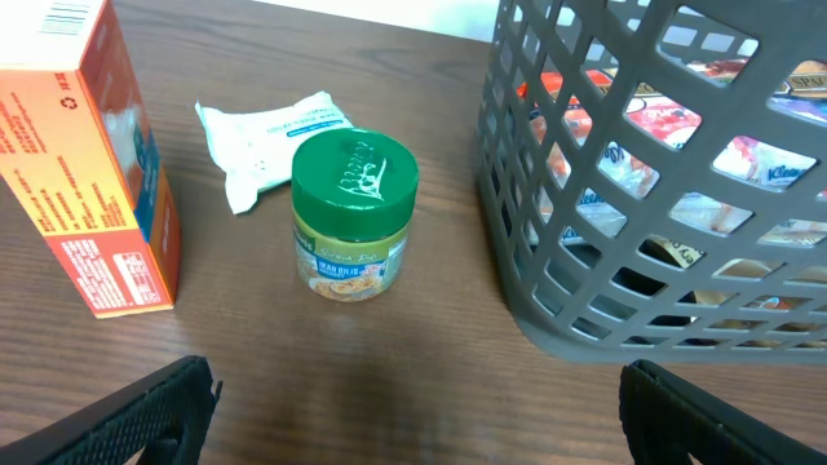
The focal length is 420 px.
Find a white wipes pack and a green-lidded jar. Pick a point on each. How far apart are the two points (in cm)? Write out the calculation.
White wipes pack: pixel (253, 140), depth ≈ 28.8 cm
Green-lidded jar: pixel (354, 167), depth ≈ 21.5 cm
Gap across the image ≈ 8.6 cm
Depth gap = 28.8 - 21.5 = 7.3 cm
Distance = sqrt(gap across the image^2 + depth gap^2) = sqrt(8.6^2 + 7.3^2) = 11.3 cm
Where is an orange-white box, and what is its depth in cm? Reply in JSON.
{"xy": [82, 169], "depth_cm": 16.0}
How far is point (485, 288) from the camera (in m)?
0.28
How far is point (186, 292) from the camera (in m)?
0.24
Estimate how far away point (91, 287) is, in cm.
20.6
